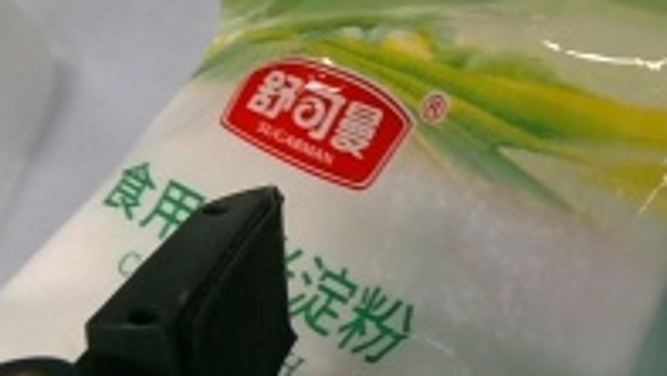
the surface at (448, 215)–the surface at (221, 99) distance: 0.057m
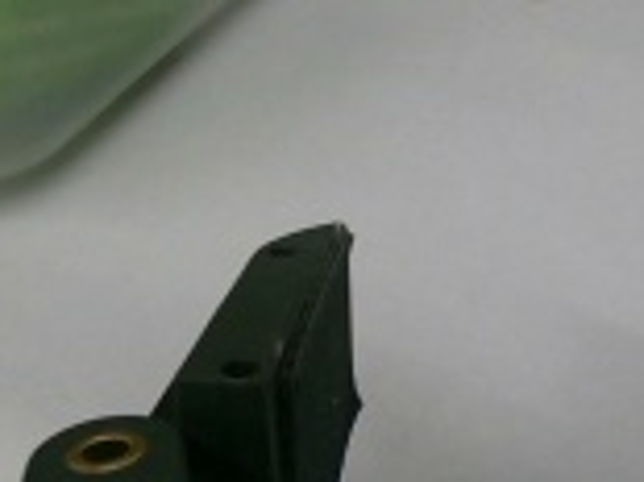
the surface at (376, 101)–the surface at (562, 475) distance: 0.094m
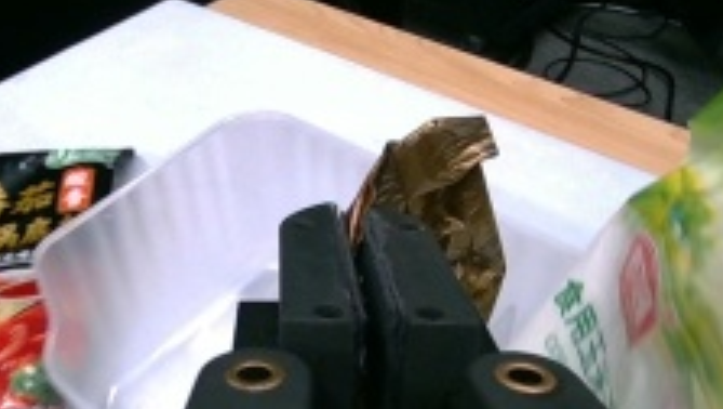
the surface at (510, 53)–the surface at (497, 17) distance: 0.143m
